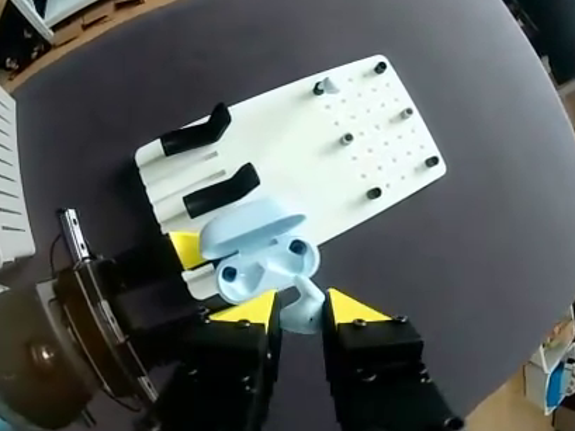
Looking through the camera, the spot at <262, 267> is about 13 cm away.
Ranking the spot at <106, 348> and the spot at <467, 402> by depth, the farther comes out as the spot at <467, 402>.
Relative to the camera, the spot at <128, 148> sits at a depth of 27 cm.
